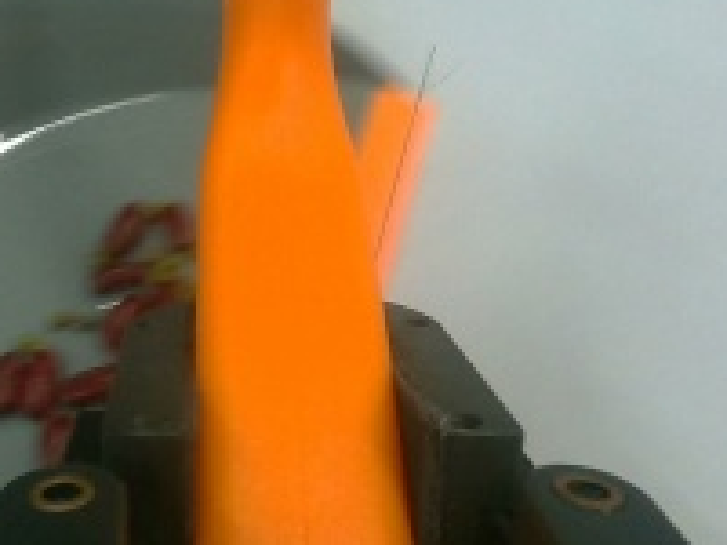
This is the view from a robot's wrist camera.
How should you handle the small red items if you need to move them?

I should pick them up gently, since squeezing too hard could crush them.

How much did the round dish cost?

I can't tell what the dish cost from a photo.

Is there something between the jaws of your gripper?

Yes, there is.

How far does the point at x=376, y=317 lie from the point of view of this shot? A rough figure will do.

0.09 m.

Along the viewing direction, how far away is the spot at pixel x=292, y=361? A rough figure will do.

0.09 m.

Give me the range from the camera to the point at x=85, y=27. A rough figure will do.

0.24 m.

